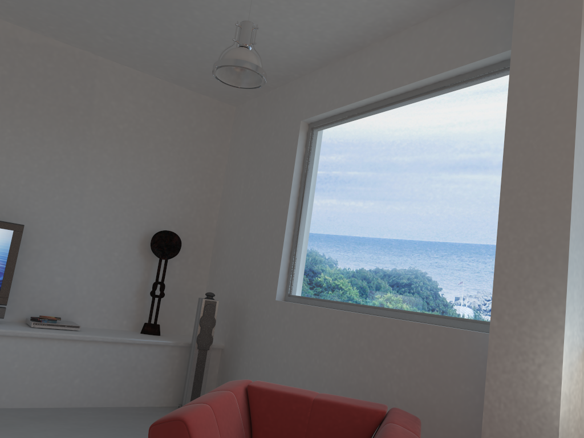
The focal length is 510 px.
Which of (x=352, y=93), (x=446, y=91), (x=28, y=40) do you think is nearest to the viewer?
(x=446, y=91)

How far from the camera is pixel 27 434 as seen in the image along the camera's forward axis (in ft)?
12.2

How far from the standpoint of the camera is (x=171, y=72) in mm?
5603

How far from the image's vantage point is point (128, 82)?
18.4 ft

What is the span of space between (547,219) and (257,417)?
73.0 inches

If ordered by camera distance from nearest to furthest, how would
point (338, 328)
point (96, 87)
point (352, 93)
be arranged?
1. point (338, 328)
2. point (352, 93)
3. point (96, 87)

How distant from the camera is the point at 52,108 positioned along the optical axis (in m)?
5.14

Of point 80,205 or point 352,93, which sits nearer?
point 352,93

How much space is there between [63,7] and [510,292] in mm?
4337

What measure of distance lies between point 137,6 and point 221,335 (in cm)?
336

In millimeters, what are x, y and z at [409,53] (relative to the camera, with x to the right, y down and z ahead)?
(929, -1313, 4009)

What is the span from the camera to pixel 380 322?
12.1ft

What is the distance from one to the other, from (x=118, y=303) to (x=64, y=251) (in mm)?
784

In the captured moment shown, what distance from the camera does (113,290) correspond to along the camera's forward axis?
5.41 metres

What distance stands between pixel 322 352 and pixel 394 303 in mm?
778

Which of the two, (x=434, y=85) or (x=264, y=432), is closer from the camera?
(x=264, y=432)

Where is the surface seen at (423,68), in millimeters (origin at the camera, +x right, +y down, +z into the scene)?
(1000, -1143, 3848)

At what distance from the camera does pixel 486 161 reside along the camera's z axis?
11.1 ft

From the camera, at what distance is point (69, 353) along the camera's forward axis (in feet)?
15.0

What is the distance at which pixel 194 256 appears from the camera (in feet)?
19.6

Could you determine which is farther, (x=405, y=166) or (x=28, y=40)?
(x=28, y=40)

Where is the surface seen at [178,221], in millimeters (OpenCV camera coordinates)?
(-1322, 30, 5876)

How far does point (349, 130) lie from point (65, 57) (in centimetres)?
306
